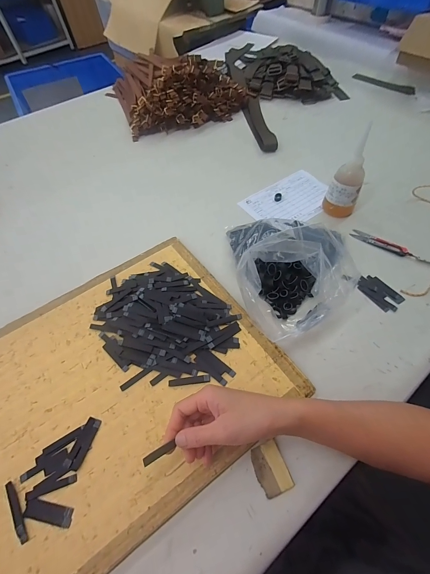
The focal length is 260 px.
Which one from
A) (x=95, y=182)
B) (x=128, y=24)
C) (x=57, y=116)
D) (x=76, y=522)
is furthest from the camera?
(x=128, y=24)

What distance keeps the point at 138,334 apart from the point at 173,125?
681 millimetres

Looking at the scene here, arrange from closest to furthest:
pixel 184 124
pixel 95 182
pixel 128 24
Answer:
pixel 95 182 → pixel 184 124 → pixel 128 24

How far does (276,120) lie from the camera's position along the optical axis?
0.808 metres

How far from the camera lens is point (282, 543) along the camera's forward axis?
292mm

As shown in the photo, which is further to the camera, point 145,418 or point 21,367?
point 21,367

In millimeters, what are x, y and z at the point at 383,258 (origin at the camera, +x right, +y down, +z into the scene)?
(323, -55, 499)

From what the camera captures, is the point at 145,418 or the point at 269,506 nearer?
the point at 269,506

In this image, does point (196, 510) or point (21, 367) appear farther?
point (21, 367)

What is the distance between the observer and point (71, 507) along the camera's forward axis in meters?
0.312

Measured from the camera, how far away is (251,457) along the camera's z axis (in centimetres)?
33.8

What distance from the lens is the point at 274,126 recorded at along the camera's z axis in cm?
78.8

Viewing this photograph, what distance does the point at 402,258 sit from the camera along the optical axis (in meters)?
0.492

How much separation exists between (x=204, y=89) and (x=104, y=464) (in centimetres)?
95.7

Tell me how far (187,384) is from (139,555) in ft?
0.627

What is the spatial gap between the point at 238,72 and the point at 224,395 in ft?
3.597

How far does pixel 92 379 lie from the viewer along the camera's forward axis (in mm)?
396

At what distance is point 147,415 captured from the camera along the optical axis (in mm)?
364

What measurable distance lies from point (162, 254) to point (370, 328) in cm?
40.0

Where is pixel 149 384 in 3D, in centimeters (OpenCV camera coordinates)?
(-9.7, 14.5, 38.7)

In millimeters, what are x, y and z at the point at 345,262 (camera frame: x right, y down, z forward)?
(255, -47, 508)

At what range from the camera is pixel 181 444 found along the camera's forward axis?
29.6 centimetres

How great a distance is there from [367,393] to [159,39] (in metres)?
1.589
